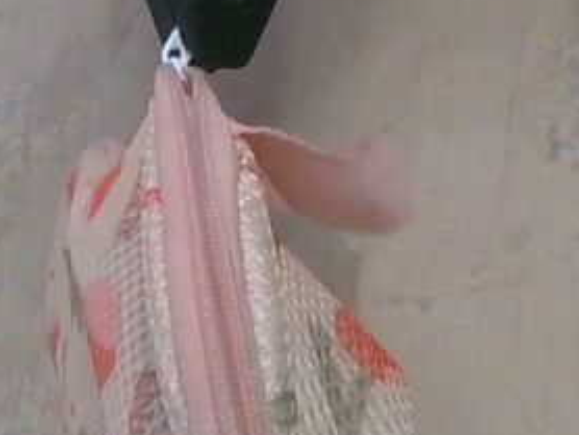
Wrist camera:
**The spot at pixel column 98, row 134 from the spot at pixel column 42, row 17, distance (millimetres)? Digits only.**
135

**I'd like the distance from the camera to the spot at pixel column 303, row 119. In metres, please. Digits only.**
0.402

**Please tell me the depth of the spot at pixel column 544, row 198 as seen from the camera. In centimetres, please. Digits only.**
32.5

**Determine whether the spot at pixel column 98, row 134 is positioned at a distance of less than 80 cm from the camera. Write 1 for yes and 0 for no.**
1

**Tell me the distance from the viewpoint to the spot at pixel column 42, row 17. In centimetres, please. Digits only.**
55.5

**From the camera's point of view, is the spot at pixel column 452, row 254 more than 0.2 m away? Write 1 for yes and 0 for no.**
1

